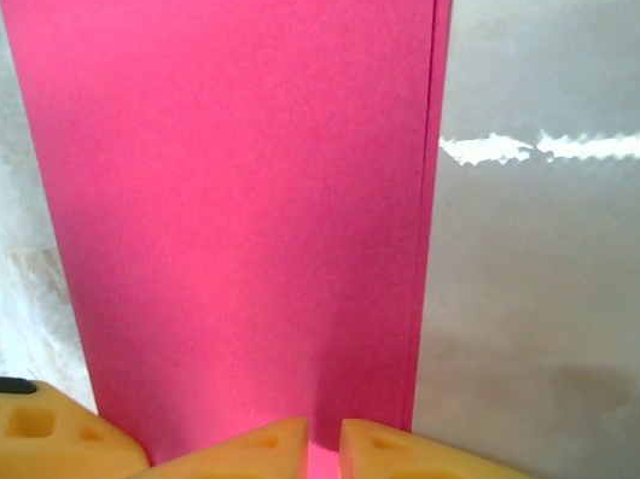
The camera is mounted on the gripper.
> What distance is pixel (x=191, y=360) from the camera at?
0.108 m
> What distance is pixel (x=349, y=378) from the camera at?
0.083 m
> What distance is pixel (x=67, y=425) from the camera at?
0.115 m
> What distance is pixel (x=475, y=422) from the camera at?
0.071 m
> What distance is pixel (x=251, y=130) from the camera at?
0.081 m
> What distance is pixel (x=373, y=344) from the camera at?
0.078 m
